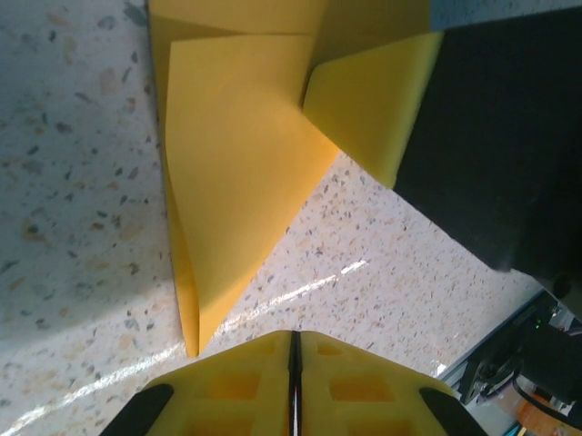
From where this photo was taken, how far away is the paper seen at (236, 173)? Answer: Depth: 0.101 metres.
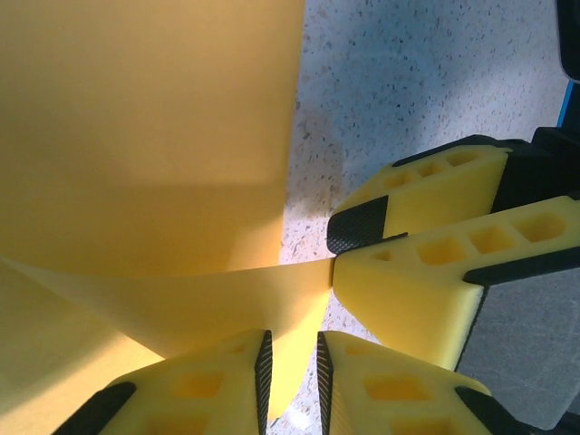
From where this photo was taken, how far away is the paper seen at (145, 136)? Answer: Depth: 0.085 metres.
